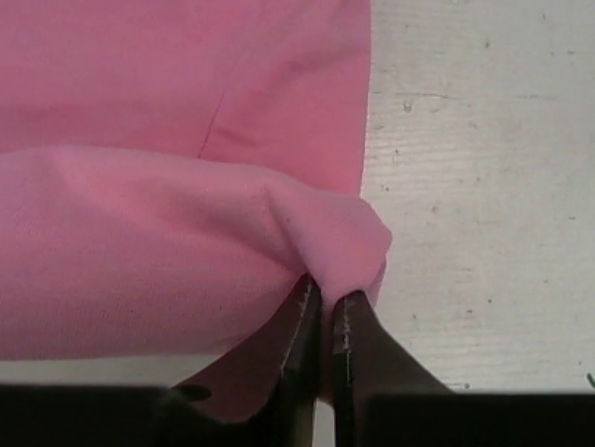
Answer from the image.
Would you say pixel column 474, row 279 lies more than 60 centimetres from where the camera is?

no

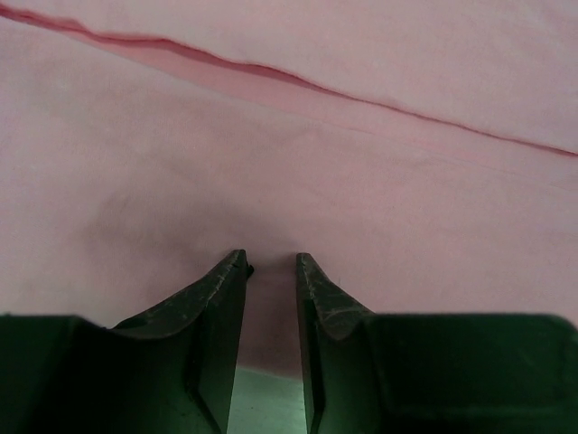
Would you say pixel column 237, row 14 lies more than 8.6 centimetres from where the camera is?

yes

